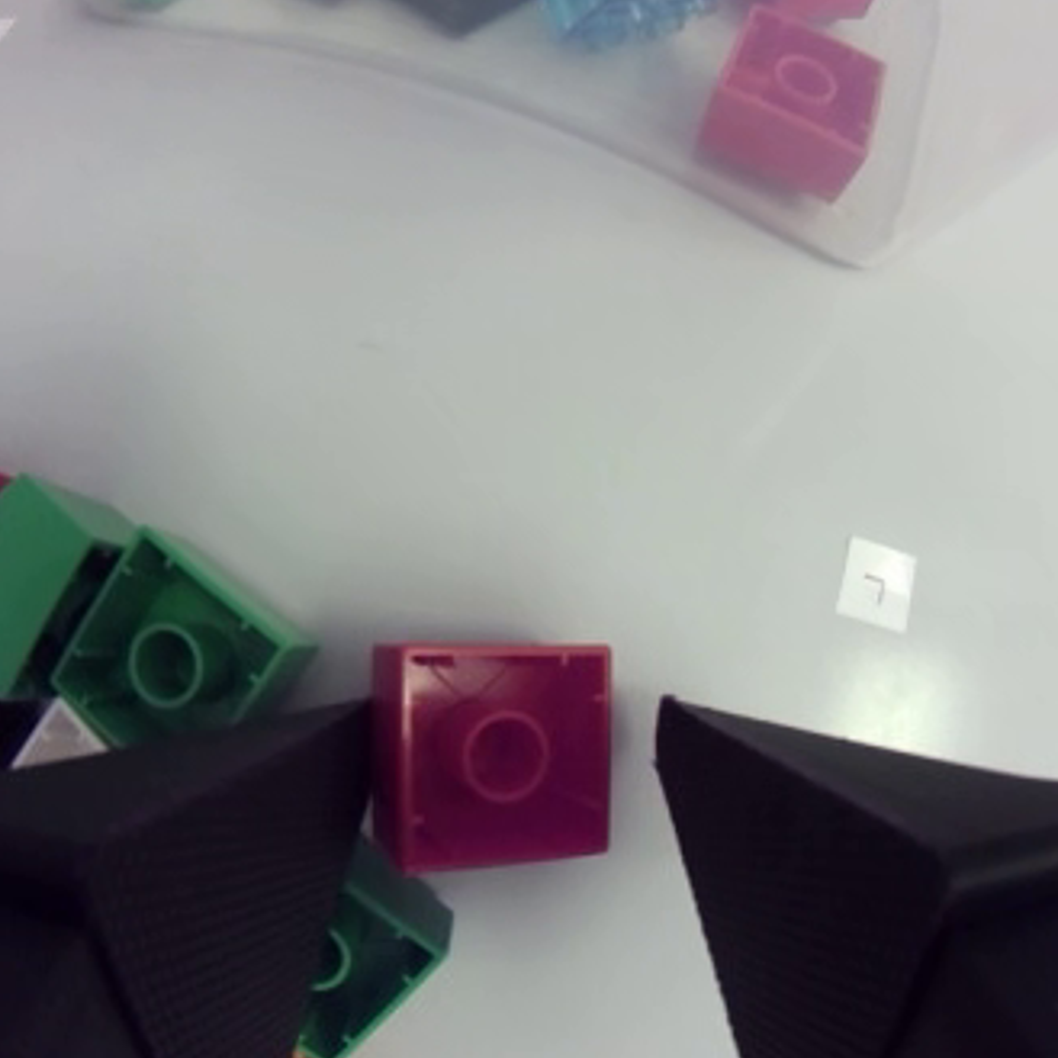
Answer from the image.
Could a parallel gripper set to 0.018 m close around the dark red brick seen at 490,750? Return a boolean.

false

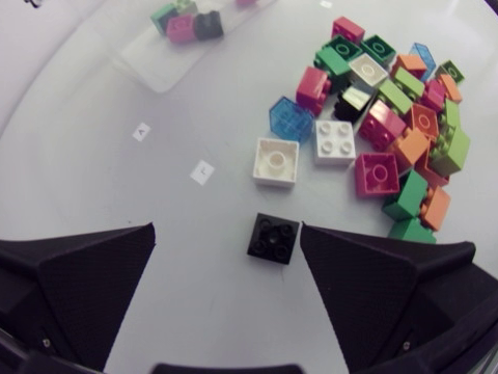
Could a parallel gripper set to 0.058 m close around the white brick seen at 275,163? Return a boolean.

true

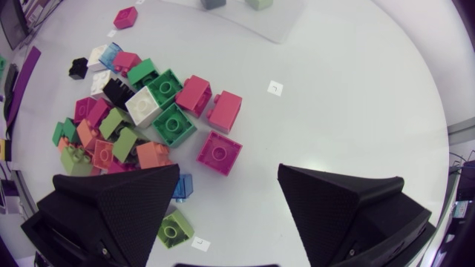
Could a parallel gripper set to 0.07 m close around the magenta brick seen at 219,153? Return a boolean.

true

